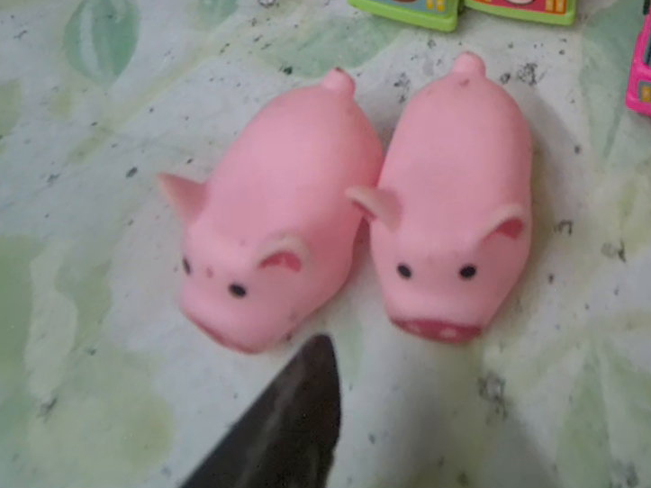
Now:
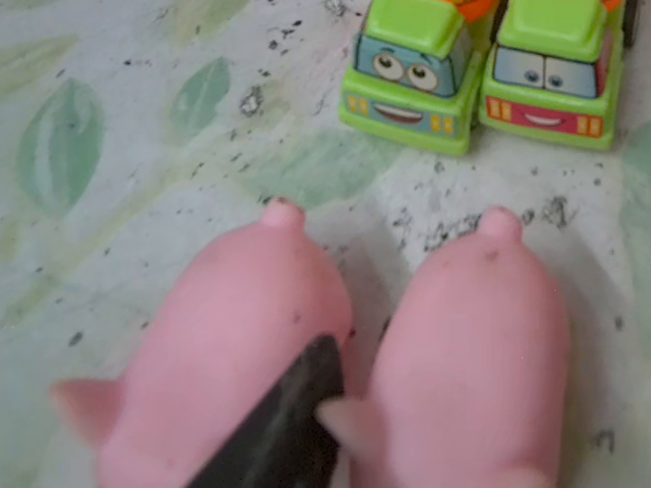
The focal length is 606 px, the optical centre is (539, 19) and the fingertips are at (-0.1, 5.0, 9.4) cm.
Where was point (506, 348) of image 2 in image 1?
[489, 139]
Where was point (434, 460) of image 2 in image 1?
[436, 216]
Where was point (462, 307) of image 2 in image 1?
[445, 117]
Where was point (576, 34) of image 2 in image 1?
out of view
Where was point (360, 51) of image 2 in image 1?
out of view
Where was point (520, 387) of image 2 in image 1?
[501, 163]
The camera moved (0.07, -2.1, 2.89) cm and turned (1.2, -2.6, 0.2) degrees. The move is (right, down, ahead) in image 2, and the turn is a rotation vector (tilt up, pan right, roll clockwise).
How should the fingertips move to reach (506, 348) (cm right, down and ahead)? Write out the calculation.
In image 1: (489, 139)
Lens distortion: small
Corrected for the turn = (489, 139) rotated by (-1.2, 2.6, -0.2) degrees = (517, 152)
Parallax in y = 152 - 348 = -196 px
Pixels from centre = 152 - 19 = 133 px
Depth = (focal length * move down - pixels from centre * move ahead) / parallax = (606 * (-2.1) - 133 * 2.89) / (-196) = (-1272.6 - 384.37) / (-196) = -1656.97 / (-196) = 8.5 cm
Right of the camera ~ -0.5 cm
Down from the camera ~ 4.3 cm
From the fingertips = (right, down, depth) - fingertips = (-0.5, 4.3, 8.5) - (-0.1, 5.0, 9.4) = (-0.4, -0.7, -0.9) cm
Is that point where the fingertips would close? maybe
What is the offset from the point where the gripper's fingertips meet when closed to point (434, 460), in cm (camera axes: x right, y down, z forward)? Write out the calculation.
In image 1: (436, 216)
Lens distortion: small
Corrected for the turn = (436, 216) rotated by (-1.2, 2.6, -0.2) degrees = (464, 229)
Parallax in y = 229 - 460 = -231 px
Pixels from centre = 229 - 19 = 210 px
Depth = (focal length * move down - pixels from centre * move ahead) / parallax = (606 * (-2.1) - 210 * 2.89) / (-231) = (-1272.6 - 606.9) / (-231) = -1879.5 / (-231) = 8.1 cm
Right of the camera ~ -1.4 cm
Down from the camera ~ 5.5 cm
From the fingertips = (right, down, depth) - fingertips = (-1.4, 5.5, 8.1) - (-0.1, 5.0, 9.4) = (-1.3, 0.5, -1.3) cm
Is that point where the fingertips would close? yes
